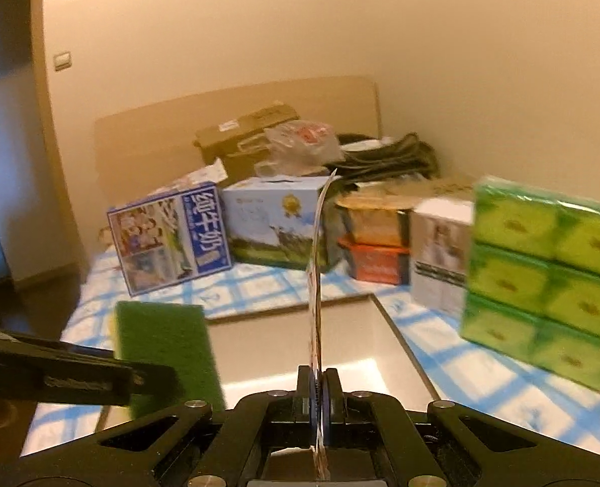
Q: So is the point at (216, 125) further from the camera than 2.6 ft, would you say?
A: Yep.
Q: What distance is the point at (427, 364) from the camera at?
A: Roughly 1.7 ft.
Q: i need the depth for the point at (52, 58)
A: Maybe 4.3 ft.
Q: Where along the depth axis is the point at (562, 90), counting from the camera?
A: 2.7 ft from the camera.
